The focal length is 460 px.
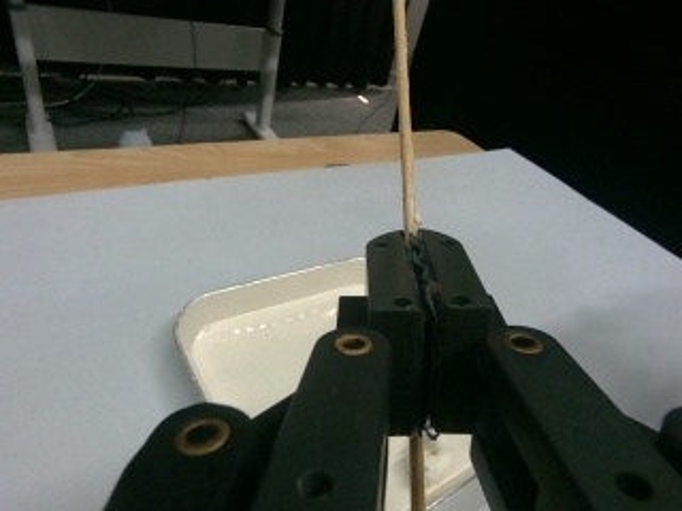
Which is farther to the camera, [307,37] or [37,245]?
[307,37]

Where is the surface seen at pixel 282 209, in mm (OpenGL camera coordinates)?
(-46, 36, -371)

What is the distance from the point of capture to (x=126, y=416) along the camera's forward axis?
8.44 inches

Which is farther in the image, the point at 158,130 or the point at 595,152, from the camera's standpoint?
the point at 158,130

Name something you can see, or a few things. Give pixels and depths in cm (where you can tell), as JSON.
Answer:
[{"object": "tray", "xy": [237, 328], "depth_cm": 26.4}, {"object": "thin wooden stick", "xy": [406, 128]}]

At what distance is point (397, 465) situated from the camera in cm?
21.7

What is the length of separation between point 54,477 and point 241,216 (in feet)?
0.68

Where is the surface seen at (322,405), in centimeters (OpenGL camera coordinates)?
(-0.2, -1.9, -6.0)

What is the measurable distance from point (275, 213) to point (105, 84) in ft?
6.12

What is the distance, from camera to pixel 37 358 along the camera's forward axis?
0.749 ft

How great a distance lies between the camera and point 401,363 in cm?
7.8

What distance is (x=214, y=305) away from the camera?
25.9 cm

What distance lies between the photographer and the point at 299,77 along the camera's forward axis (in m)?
2.34

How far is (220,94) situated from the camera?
2.09 m

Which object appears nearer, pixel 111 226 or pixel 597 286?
pixel 111 226

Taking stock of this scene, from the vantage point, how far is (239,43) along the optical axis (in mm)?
1627

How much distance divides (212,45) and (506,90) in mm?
1022

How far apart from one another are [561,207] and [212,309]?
0.39 metres
